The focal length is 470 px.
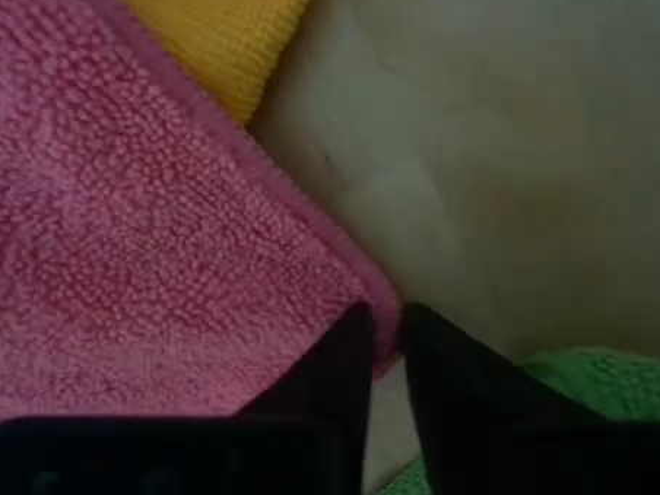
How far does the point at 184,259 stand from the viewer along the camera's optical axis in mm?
109

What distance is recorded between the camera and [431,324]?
0.292 feet

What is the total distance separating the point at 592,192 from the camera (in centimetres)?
7.9

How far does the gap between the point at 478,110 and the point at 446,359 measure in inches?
1.73

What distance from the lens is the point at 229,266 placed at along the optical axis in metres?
0.107

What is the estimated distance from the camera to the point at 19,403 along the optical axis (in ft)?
0.433

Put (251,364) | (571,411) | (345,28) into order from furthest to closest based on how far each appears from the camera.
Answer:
(251,364)
(345,28)
(571,411)

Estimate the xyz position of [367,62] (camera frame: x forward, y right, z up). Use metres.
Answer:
(0.089, 0.007, 0.035)

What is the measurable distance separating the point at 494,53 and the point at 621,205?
34mm

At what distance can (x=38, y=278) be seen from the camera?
11.7 cm

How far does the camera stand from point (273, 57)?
0.094 m

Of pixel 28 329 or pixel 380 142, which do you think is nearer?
pixel 380 142

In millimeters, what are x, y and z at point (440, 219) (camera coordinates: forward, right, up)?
(91, 21, 5)

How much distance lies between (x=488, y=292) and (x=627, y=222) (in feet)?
0.089

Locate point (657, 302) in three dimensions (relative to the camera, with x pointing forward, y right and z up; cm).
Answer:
(7.9, 5.7, -1.0)

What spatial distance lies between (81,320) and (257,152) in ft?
0.209

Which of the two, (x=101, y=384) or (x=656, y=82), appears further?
(x=101, y=384)

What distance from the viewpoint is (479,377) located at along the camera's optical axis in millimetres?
68

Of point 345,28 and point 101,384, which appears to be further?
point 101,384

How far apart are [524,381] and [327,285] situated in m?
0.047

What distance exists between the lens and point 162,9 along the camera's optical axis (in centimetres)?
9.5

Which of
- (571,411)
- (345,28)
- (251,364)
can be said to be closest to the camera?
(571,411)

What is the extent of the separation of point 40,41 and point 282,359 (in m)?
0.084
